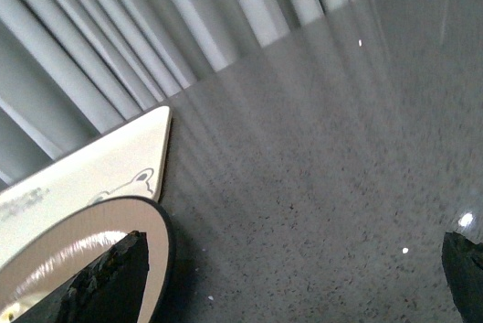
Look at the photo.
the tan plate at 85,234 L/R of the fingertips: left
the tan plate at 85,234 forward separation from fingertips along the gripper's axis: 18 centimetres
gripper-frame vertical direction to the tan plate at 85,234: down
